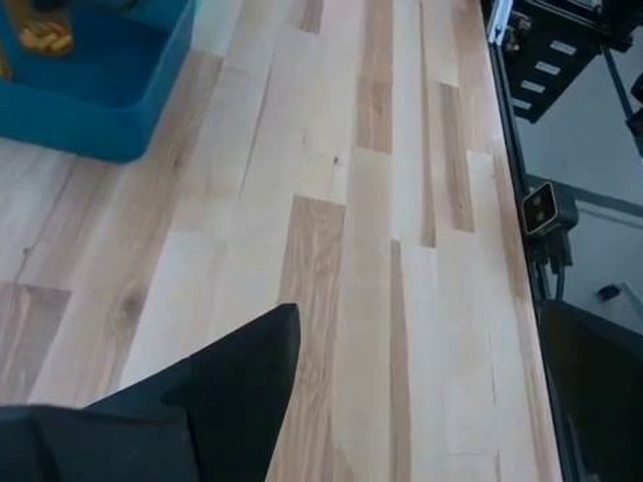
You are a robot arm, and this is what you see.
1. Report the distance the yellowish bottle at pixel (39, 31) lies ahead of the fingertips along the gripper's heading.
It's 291 mm.
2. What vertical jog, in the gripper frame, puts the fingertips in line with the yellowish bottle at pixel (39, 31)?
It's 100 mm up.
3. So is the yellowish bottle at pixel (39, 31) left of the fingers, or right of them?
Left, no doubt.
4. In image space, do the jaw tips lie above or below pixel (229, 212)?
The jaw tips appear below pixel (229, 212) in the image.
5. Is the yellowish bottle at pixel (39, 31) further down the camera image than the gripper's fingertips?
No.
